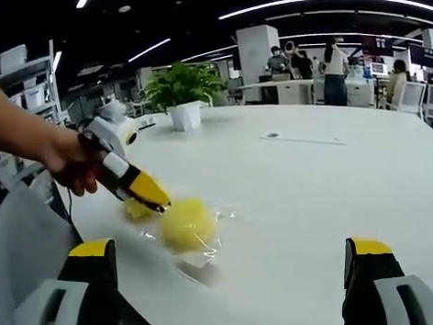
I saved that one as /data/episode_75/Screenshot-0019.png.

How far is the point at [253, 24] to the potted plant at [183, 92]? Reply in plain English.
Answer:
Just about 5259 millimetres.
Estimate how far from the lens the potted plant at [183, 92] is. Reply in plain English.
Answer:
Close to 812 millimetres.
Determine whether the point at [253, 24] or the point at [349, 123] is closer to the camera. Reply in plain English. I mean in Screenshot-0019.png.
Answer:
The point at [349, 123] is nearer.
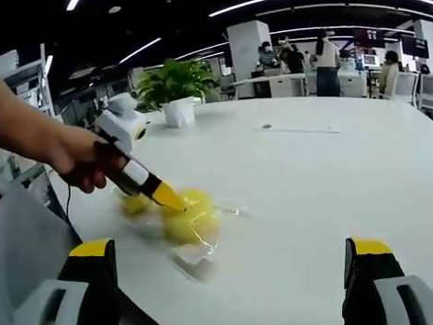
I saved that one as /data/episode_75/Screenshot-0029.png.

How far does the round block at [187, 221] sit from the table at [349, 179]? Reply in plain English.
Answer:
About 278 millimetres.
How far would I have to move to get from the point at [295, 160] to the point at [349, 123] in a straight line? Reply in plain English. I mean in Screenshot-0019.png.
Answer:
Roughly 441 millimetres in a straight line.
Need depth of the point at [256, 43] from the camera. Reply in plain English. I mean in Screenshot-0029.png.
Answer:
Estimated at 4568 millimetres.
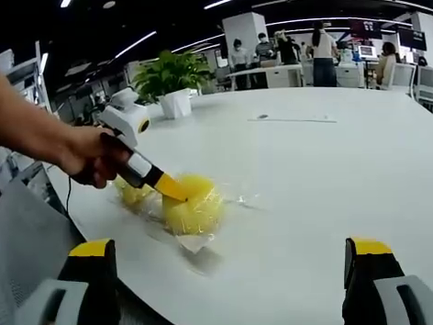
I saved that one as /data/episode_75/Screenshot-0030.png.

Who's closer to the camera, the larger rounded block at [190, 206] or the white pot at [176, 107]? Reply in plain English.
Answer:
the larger rounded block
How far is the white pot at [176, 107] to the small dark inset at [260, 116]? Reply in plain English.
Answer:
Roughly 415 millimetres.
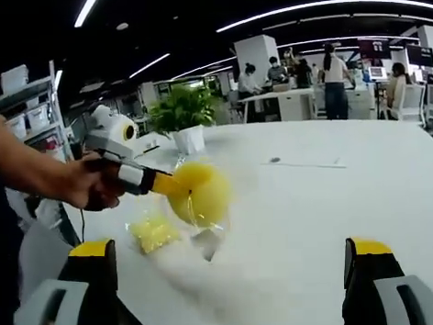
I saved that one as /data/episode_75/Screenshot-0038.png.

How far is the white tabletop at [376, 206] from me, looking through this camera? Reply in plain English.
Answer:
About 296 millimetres from the camera.
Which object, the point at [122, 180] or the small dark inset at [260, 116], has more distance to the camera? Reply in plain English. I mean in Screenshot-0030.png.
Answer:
the small dark inset at [260, 116]
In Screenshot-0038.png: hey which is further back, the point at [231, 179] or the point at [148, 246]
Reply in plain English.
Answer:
The point at [231, 179], it's more distant.
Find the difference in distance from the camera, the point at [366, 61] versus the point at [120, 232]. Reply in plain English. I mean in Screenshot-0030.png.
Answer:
Something like 1796 millimetres.
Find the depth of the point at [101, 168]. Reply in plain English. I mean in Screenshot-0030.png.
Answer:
Its depth is about 249 millimetres.
